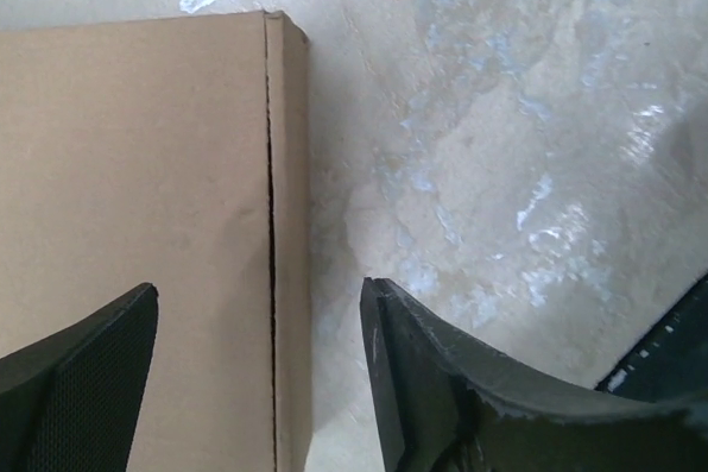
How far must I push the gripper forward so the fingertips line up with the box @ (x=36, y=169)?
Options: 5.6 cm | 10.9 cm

5.6 cm

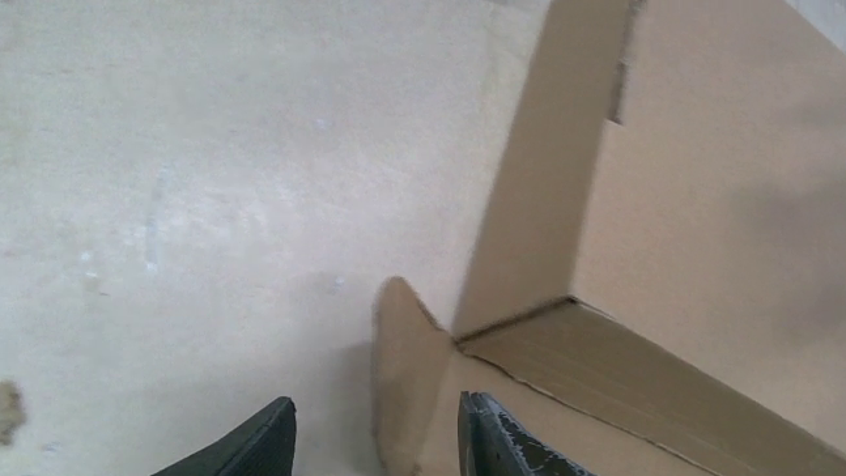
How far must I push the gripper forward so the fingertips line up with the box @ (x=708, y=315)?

2.9 cm

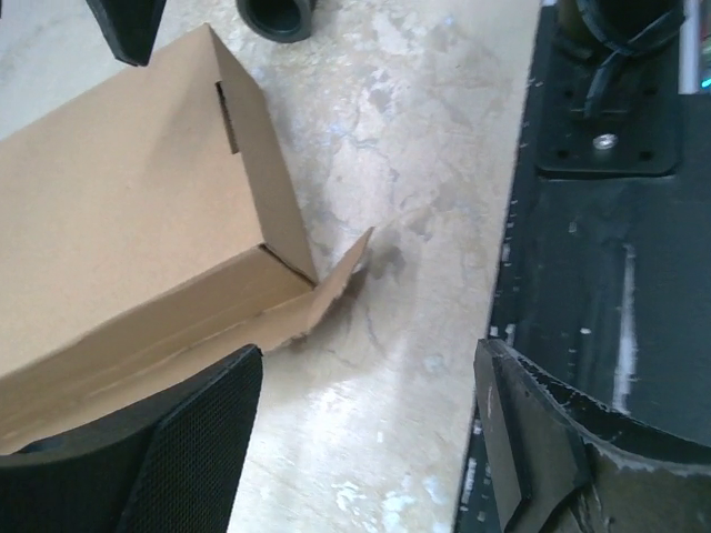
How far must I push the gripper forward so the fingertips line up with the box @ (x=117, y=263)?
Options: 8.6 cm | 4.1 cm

8.6 cm

